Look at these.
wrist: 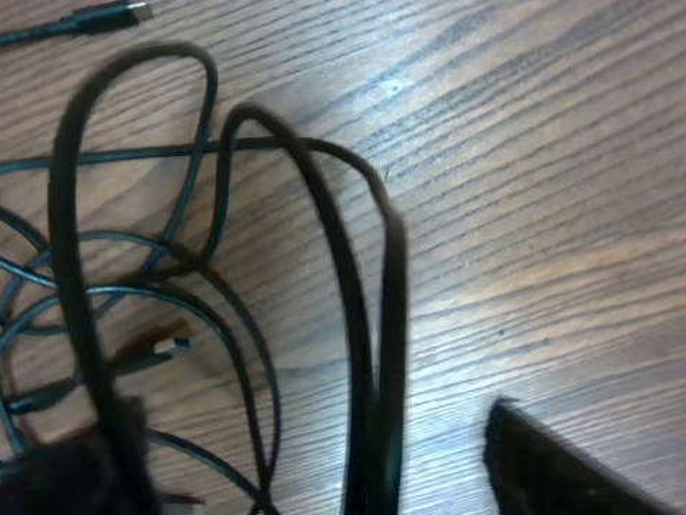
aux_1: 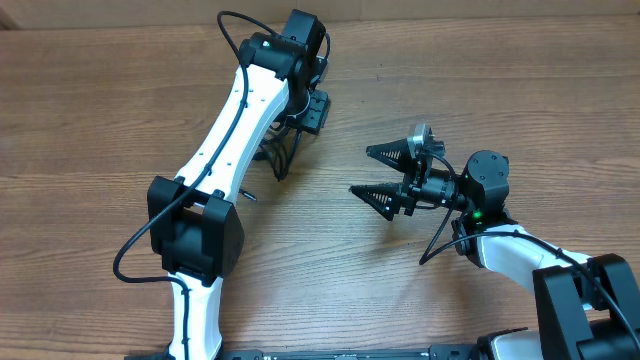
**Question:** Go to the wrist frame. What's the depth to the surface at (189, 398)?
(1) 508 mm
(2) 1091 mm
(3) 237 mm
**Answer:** 3

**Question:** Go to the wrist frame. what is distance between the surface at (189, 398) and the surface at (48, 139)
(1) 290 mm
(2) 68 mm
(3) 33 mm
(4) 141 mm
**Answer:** 4

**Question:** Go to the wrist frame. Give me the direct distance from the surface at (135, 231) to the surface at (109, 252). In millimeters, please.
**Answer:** 17 mm.

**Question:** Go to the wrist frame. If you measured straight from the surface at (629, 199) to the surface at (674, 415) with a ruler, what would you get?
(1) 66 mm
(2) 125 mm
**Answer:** 2

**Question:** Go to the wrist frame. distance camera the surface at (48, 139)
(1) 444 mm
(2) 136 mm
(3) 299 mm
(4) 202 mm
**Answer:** 4

